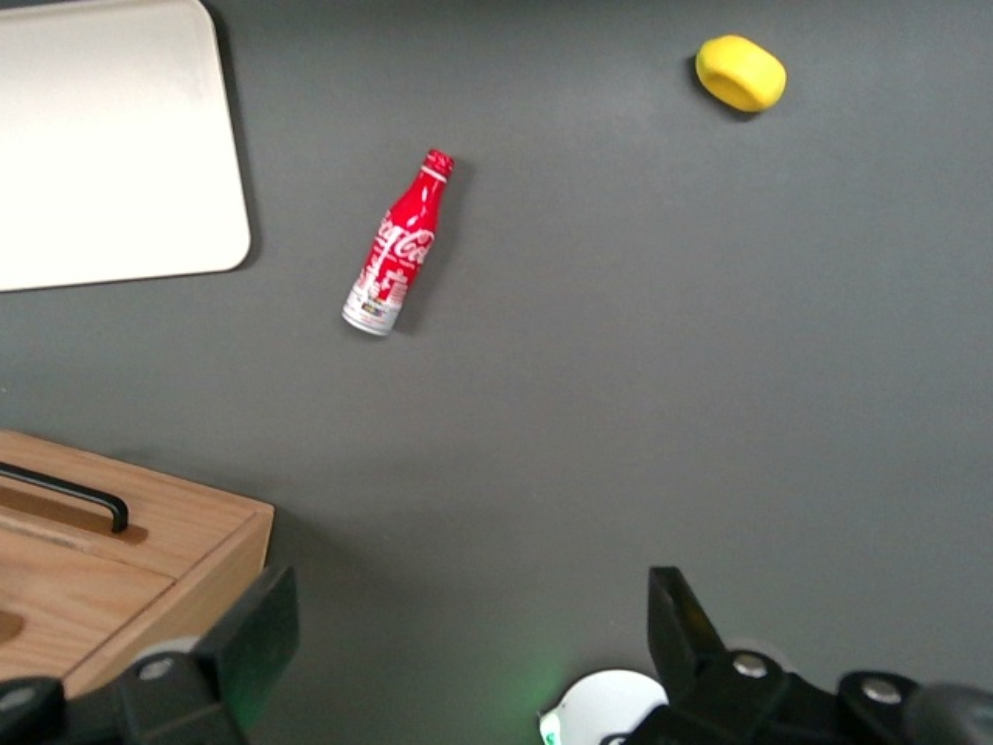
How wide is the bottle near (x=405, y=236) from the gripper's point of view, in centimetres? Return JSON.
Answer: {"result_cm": 4.8}
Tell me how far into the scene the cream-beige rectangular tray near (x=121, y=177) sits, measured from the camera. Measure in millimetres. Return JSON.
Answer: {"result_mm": 618}
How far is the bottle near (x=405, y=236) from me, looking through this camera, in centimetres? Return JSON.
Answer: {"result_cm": 56.9}
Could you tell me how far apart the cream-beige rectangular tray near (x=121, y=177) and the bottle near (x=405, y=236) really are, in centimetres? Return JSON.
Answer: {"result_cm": 31.8}
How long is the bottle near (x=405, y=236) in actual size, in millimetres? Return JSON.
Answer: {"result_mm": 188}
